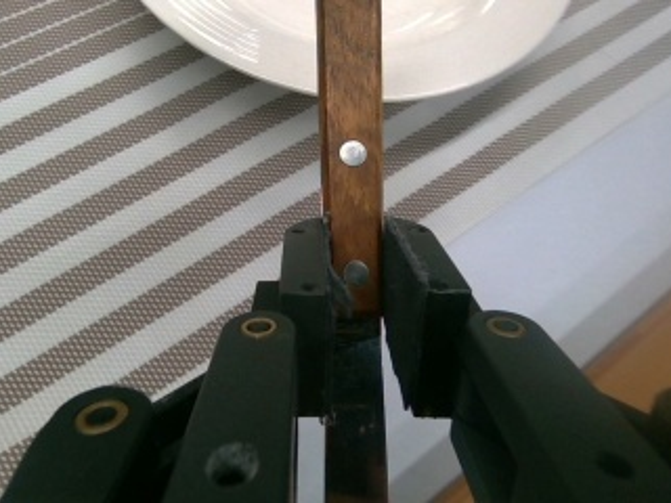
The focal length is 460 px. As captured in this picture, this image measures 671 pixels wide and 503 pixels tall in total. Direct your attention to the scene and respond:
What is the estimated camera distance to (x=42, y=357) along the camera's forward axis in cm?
15.3

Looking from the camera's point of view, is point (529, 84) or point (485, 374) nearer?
point (485, 374)

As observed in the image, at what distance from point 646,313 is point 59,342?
23.3cm

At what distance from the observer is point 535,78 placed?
0.735ft

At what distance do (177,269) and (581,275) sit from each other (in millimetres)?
167

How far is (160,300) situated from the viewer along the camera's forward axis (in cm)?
16.6

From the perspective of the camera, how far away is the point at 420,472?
6.49 inches

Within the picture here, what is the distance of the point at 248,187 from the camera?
184 mm

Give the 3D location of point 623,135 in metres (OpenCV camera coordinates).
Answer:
(0.137, -0.055, 0.224)

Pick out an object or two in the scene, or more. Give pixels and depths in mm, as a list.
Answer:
- white plate (462,40): 189 mm
- riveted brown handle (349,116): 96 mm

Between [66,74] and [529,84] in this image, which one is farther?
[529,84]

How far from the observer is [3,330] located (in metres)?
0.154

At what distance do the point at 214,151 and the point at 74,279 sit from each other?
0.241ft

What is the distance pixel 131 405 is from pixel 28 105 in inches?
6.96

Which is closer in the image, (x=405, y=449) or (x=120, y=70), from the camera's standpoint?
(x=405, y=449)

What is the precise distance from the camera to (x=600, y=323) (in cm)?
19.4

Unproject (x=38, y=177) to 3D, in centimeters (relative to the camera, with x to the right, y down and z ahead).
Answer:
(-11.6, -2.9, 17.1)

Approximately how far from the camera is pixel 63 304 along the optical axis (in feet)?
0.523
